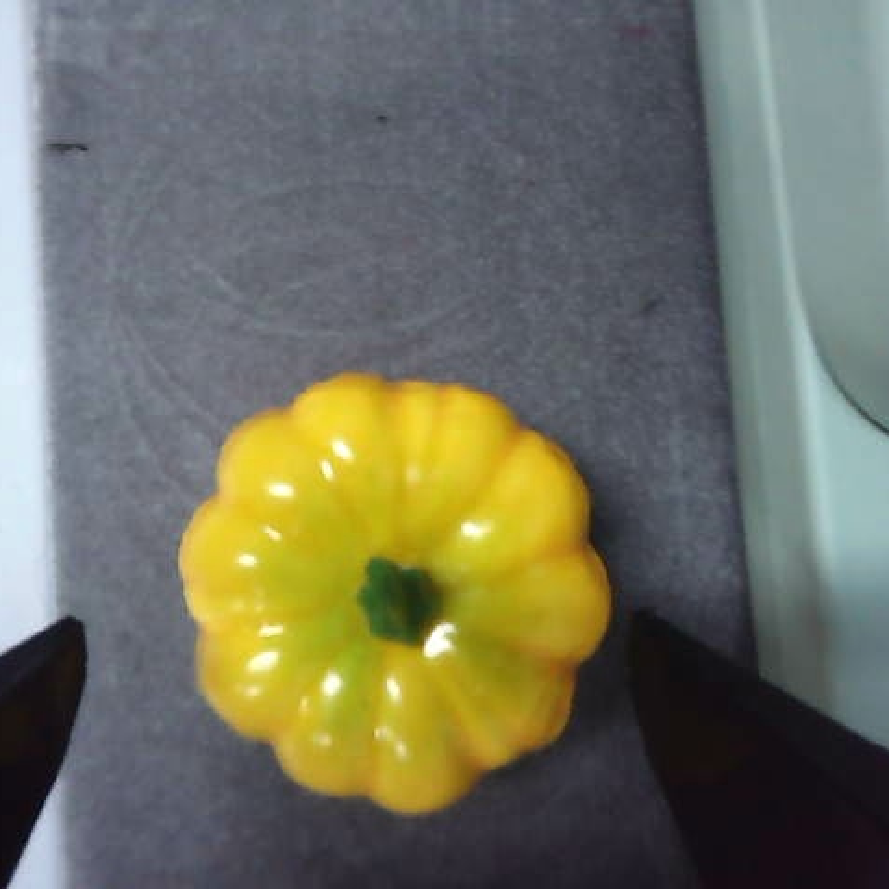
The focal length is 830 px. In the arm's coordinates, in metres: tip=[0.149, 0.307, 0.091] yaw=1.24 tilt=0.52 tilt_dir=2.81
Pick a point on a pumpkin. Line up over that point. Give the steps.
Pumpkin: at (397, 593)
Going straight down, the gripper lands at: (362, 633)
Gap right in the image ≈ 0.005 m
Gap up in the image ≈ 0.007 m
Image right, in the arm's axes = (cos(yaw), sin(yaw)) = (cos(1.24), sin(1.24)) = (0.325, 0.946)
Image up, in the arm's axes = (-sin(yaw), cos(yaw)) = (-0.946, 0.325)
Move = gap right × image right + gap up × image up = 0.005 × (0.325, 0.946) + 0.007 × (-0.946, 0.325) = (-0.005, 0.007) m
Goal = tip + move = (0.149, 0.307) + (-0.005, 0.007) = (0.144, 0.314) m
Distance to move = √((-0.005)² + 0.007²) = 0.009 m
Lined up before the move (within 0.02 m)? 0.009 < 0.02, so yes
